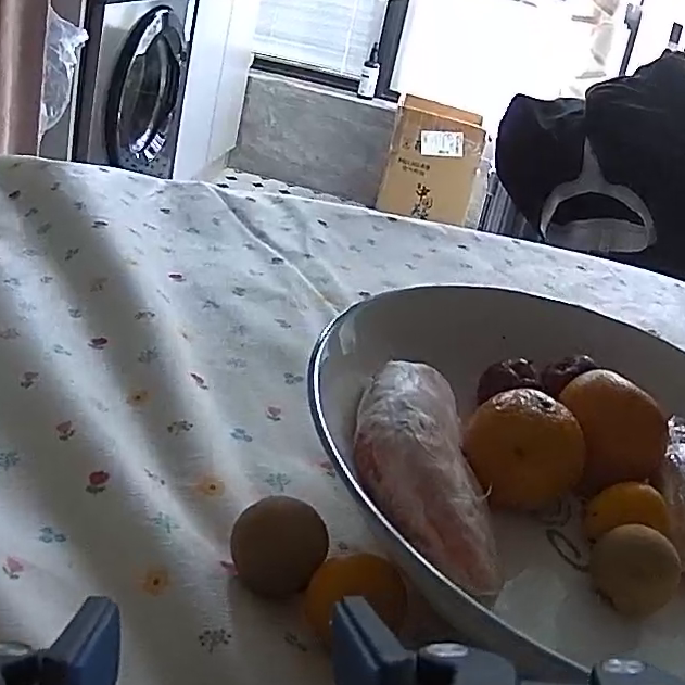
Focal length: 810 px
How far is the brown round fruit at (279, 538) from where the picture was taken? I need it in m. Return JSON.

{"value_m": 0.203}

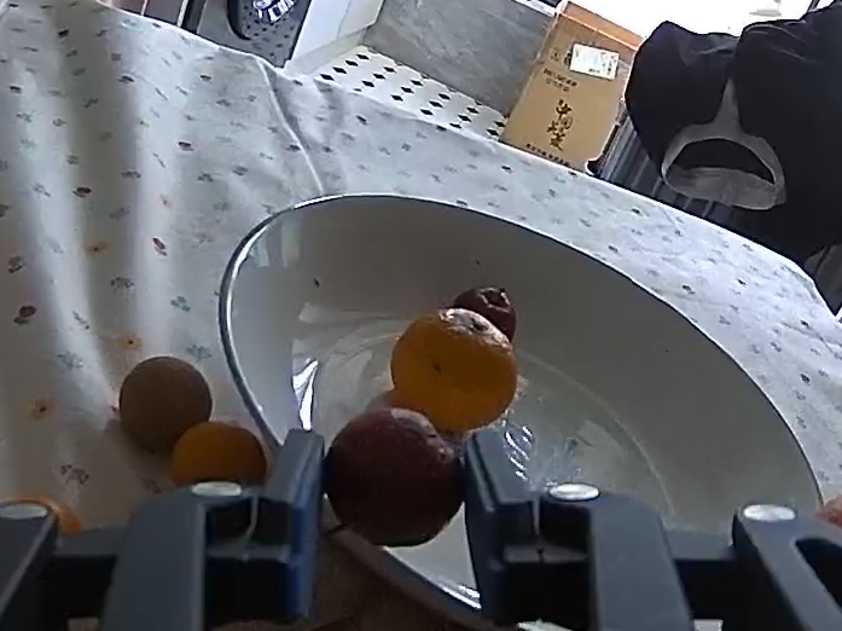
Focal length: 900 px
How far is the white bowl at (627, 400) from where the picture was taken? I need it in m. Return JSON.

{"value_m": 0.327}

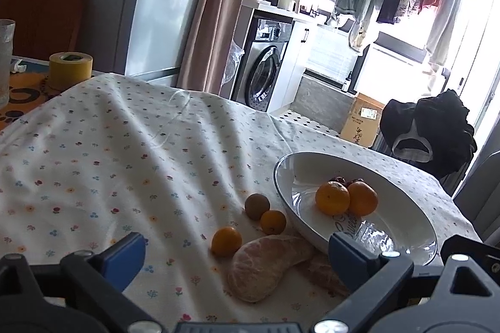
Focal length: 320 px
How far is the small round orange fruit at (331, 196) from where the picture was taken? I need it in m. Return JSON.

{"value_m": 0.341}

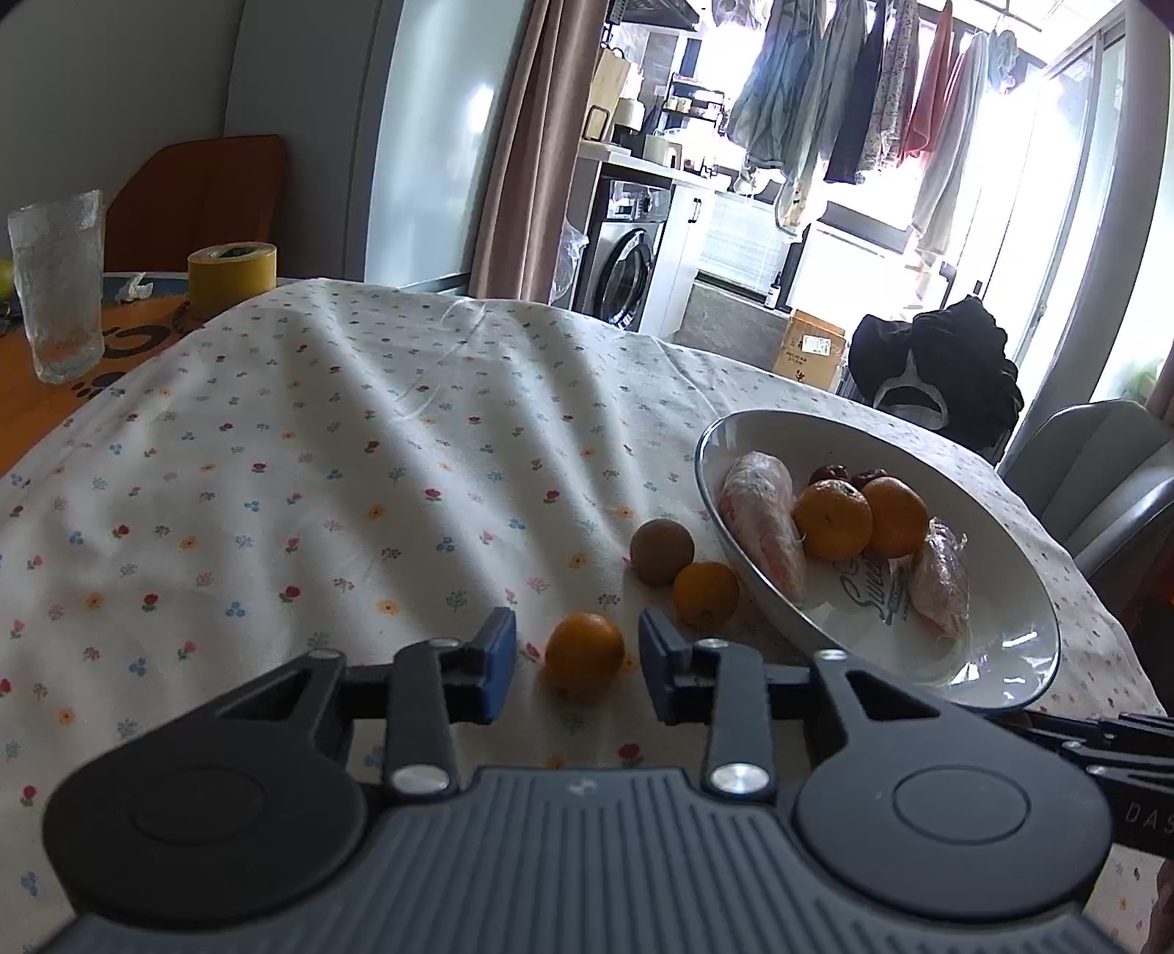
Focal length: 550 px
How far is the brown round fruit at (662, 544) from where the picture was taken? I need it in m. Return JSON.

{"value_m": 0.208}

